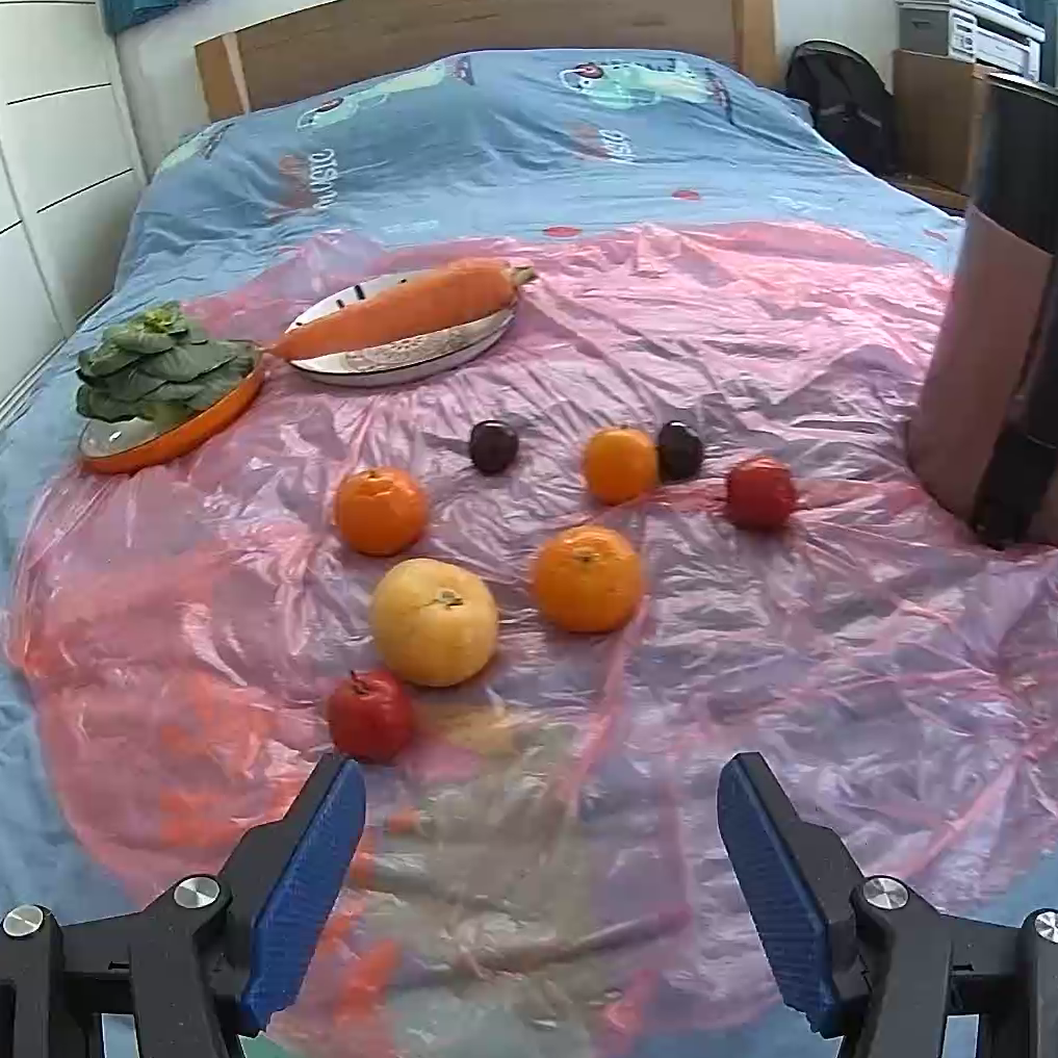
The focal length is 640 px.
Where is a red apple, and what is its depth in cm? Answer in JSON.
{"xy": [367, 711], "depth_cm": 22.4}
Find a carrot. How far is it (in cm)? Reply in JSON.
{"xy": [471, 287], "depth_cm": 43.9}
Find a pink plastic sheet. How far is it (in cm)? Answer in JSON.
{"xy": [541, 898], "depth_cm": 18.9}
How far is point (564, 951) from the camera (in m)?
0.18
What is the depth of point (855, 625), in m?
0.24
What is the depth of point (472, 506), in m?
0.32
